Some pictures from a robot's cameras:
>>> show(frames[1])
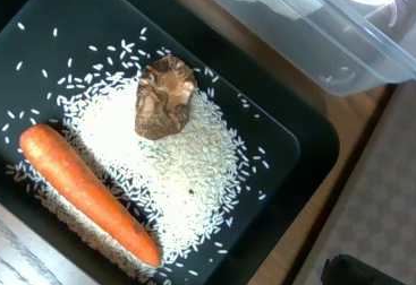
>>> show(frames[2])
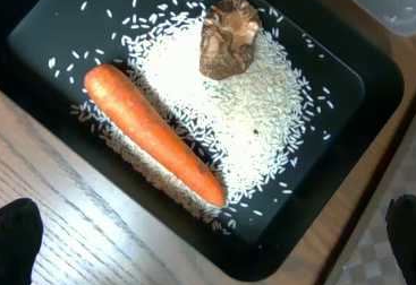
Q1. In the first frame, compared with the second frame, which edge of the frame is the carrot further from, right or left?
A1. Right.

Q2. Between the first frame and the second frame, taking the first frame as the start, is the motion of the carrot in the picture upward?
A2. Yes.

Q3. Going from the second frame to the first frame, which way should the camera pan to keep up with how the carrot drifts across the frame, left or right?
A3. Left.

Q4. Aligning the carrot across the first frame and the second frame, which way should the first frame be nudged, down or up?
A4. Up.

